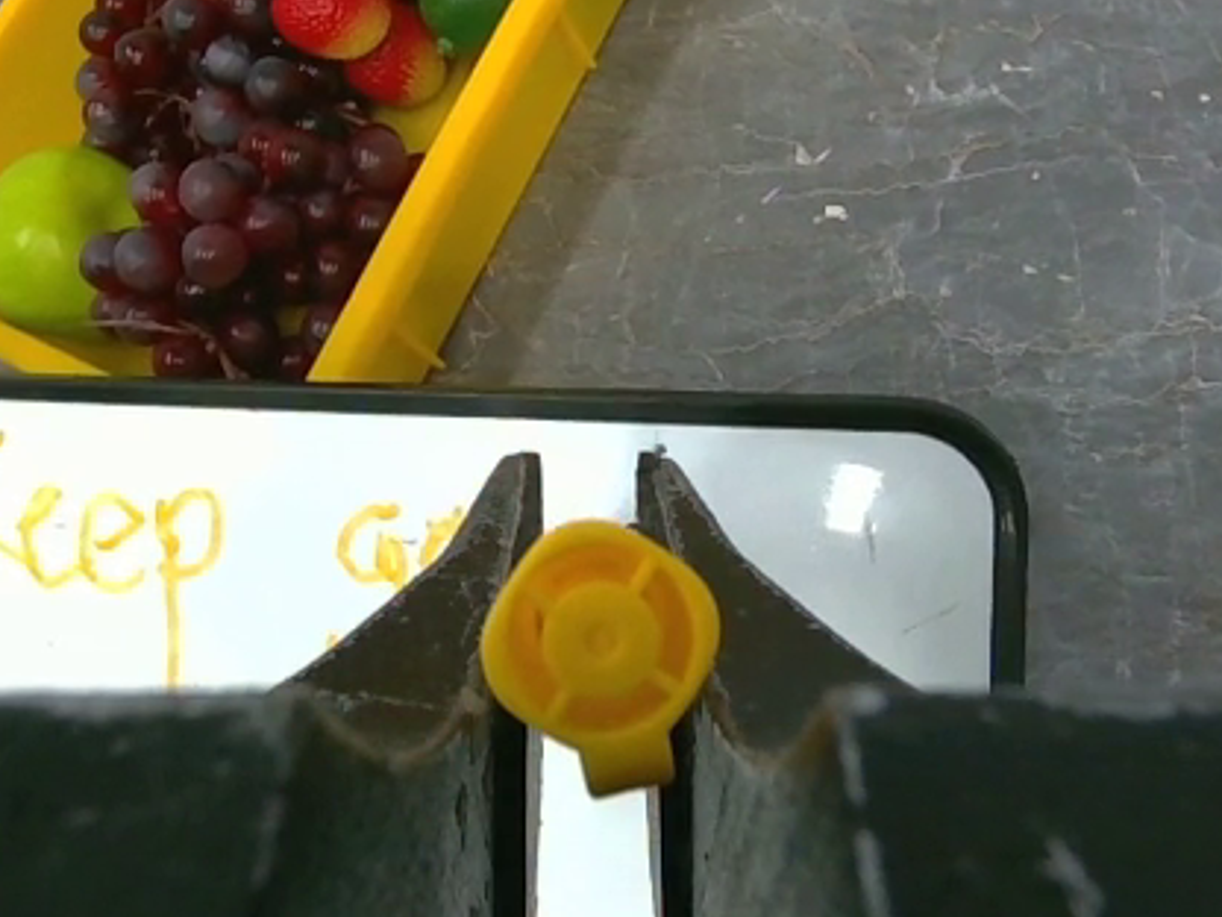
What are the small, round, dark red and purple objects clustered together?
They are a bunch of grapes, possibly artificial.
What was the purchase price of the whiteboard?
The photo does not show its price.
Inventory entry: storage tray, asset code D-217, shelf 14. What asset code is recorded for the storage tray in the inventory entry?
D-217
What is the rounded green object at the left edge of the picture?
It appears to be a green apple.
